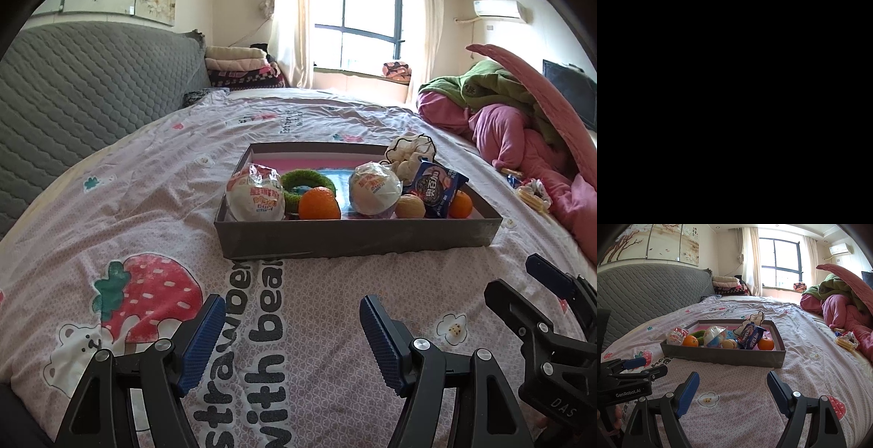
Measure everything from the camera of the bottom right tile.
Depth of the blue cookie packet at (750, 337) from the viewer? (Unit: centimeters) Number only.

22.2

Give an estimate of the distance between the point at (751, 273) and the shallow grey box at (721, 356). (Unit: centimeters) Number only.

275.7

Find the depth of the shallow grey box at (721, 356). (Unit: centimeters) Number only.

20.4

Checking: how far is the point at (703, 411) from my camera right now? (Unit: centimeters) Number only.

12.4

